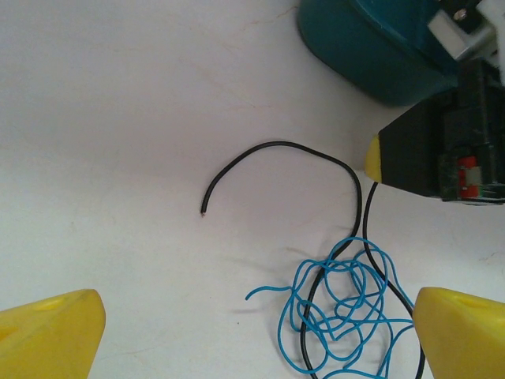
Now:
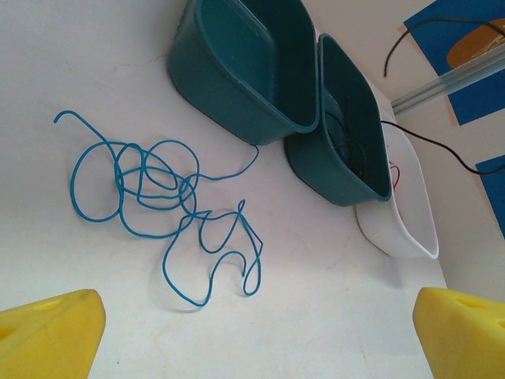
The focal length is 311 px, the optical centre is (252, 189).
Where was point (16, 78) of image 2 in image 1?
[157, 46]
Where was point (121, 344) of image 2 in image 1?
[242, 306]
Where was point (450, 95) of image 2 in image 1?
out of view
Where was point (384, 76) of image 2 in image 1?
out of view
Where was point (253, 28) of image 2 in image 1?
out of view
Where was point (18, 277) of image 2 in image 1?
[157, 231]
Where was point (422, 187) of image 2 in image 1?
out of view
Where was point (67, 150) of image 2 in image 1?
[198, 113]
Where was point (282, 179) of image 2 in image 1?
hidden
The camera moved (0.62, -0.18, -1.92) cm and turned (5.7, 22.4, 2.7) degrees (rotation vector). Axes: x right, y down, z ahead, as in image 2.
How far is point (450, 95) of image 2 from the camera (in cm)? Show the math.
Match in image 1: out of view, so can't triangulate
Depth by eye ≈ 82.4 cm
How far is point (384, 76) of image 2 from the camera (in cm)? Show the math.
Match in image 1: out of view, so can't triangulate
Depth by eye ≈ 79.6 cm
